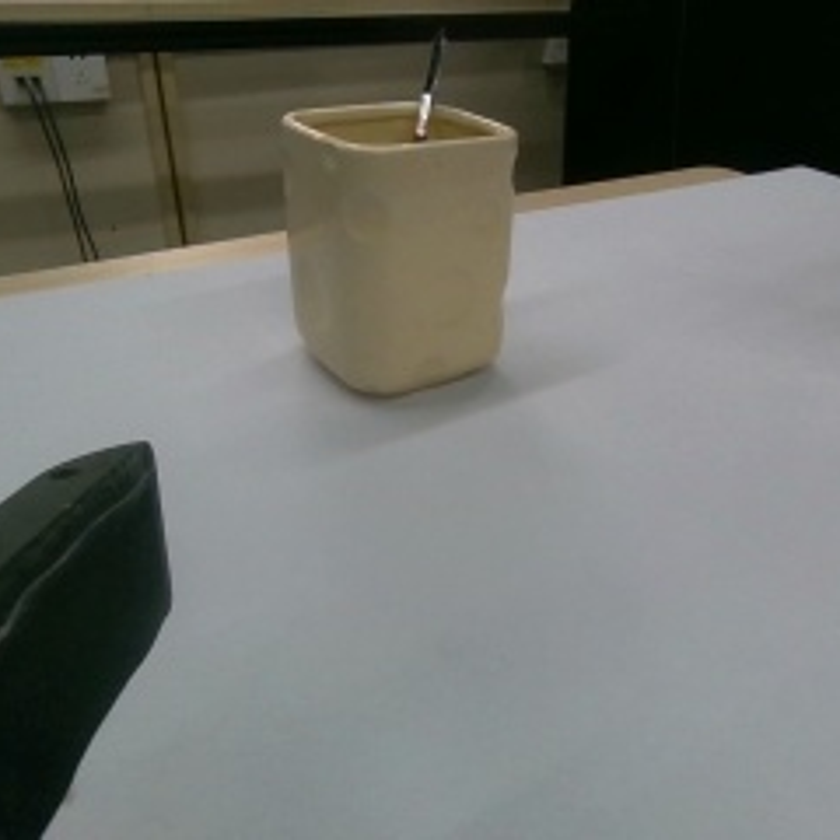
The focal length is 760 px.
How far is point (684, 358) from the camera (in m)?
0.380
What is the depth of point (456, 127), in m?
0.340
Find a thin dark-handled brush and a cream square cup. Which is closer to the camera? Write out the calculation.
Thin dark-handled brush: pixel (428, 92), depth ≈ 34.6 cm
Cream square cup: pixel (400, 246), depth ≈ 29.4 cm
Depths: 29.4 < 34.6
Closer to the camera: cream square cup
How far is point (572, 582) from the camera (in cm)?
24.4
